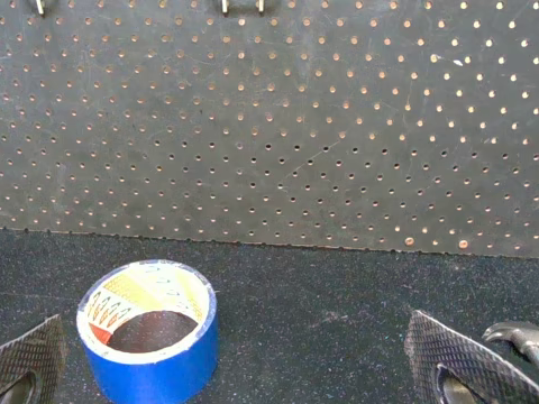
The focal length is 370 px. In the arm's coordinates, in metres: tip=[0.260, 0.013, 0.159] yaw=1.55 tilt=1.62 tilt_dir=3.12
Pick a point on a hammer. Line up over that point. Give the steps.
Hammer: pixel (532, 338)
Where the gripper would land: below the image
Offset right in the image ≈ 0.186 m
Offset up in the image ≈ 0.100 m
Image right, in the arm's axes = (cos(yaw), sin(yaw)) = (cos(1.55), sin(1.55)) = (0.021, 1.000)
Image up, in the arm's axes = (-sin(yaw), cos(yaw)) = (-1.000, 0.021)
Move = offset right · image right + offset up · image up = 0.186 · (0.021, 1.000) + 0.100 · (-1.000, 0.021) = (-0.096, 0.188) m
Target = tip + move = (0.260, 0.013) + (-0.096, 0.188) = (0.164, 0.201) m
Length of the move = √((-0.096)² + 0.188²) = 0.211 m
Already lined up (within 0.02 m)? 0.211 ≥ 0.02, so no
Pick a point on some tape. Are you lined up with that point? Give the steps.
Tape: pixel (149, 329)
Where the gripper would land: below the image
Offset right in the image ≈ -0.071 m
Offset up in the image ≈ 0.108 m
Image right, in the arm's axes = (cos(yaw), sin(yaw)) = (cos(1.55), sin(1.55)) = (0.021, 1.000)
Image up, in the arm's axes = (-sin(yaw), cos(yaw)) = (-1.000, 0.021)
Move = offset right · image right + offset up · image up = -0.071 · (0.021, 1.000) + 0.108 · (-1.000, 0.021) = (-0.109, -0.069) m
Target = tip + move = (0.260, 0.013) + (-0.109, -0.069) = (0.151, -0.056) m
Length of the move = √((-0.109)² + (-0.069)²) = 0.129 m
Lined up (within 0.02 m)? 0.129 ≥ 0.02, so no
